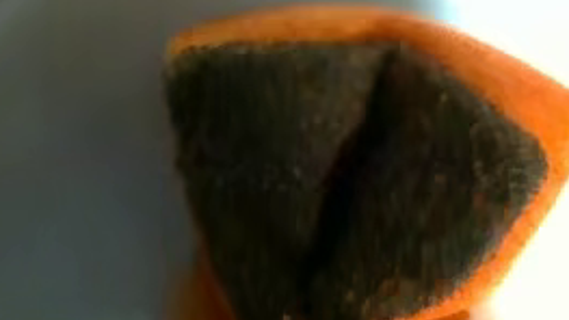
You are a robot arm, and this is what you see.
**Estimate the camera's range to the surface at (541, 35). Use centimetres.**
12.1 cm

**What's the z-distance of the surface at (284, 156) from the camera? Use centimetres.**
9.6 cm

**Please tell me the depth of the surface at (401, 87) as seen from the camera. Use centimetres.**
10.0 cm

